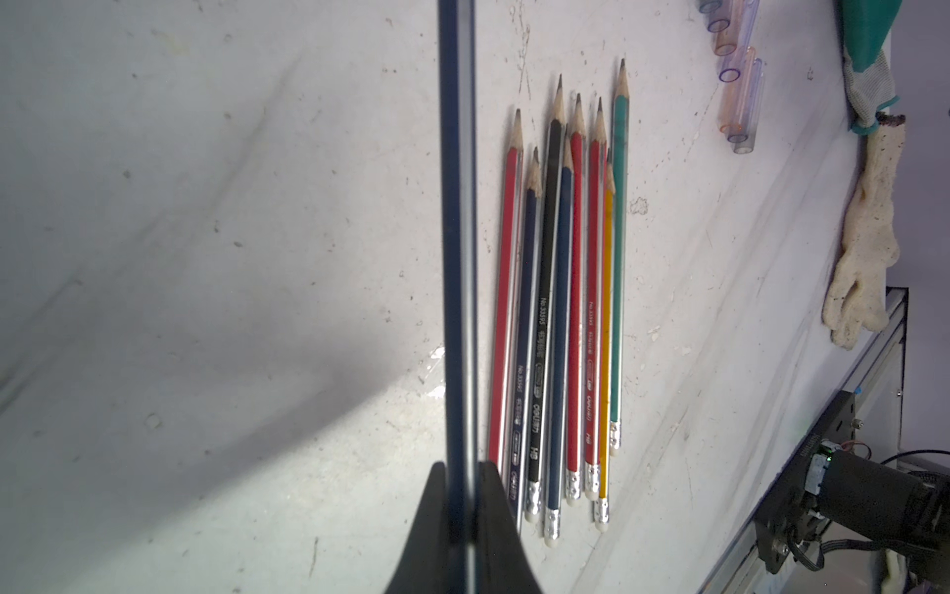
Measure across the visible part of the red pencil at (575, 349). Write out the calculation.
True span ≈ 18.6 cm
Endpoints: (574, 503), (579, 93)
Apparent span = √((579 − 574)² + (503 − 93)²) = 410 px
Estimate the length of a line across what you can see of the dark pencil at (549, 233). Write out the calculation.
True span ≈ 18.9 cm
Endpoints: (532, 521), (559, 78)
Apparent span = √((559 − 532)² + (521 − 78)²) = 444 px
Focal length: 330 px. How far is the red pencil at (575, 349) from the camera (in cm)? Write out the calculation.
Distance = focal length × true span ÷ apparent span = 330 × 18.6 ÷ 410 = 15.0 cm
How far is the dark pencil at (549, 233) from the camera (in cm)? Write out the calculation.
Distance = focal length × true span ÷ apparent span = 330 × 18.9 ÷ 444 = 14.0 cm
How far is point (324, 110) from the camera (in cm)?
10.6
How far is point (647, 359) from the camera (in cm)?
19.8
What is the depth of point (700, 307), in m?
0.219
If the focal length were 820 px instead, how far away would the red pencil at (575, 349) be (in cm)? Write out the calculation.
Distance = focal length × true span ÷ apparent span = 820 × 18.6 ÷ 410 = 37.2 cm
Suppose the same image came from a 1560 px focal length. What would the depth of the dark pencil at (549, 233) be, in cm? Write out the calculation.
Distance = focal length × true span ÷ apparent span = 1560 × 18.9 ÷ 444 = 66.4 cm
